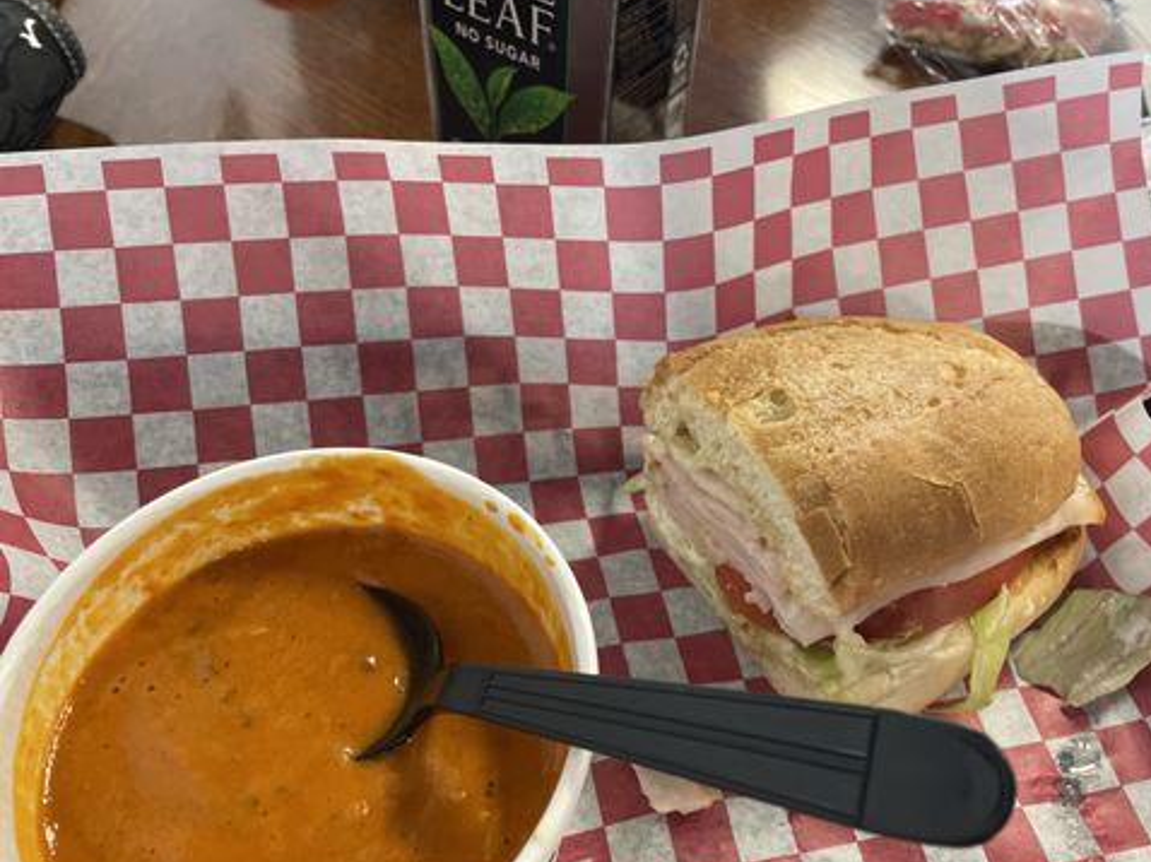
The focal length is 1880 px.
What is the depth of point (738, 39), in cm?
54.1
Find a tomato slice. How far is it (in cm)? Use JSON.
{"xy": [899, 610], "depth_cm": 42.3}
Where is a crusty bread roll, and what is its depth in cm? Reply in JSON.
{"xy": [860, 492], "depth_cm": 40.5}
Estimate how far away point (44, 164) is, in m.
0.423
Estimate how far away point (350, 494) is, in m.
0.395
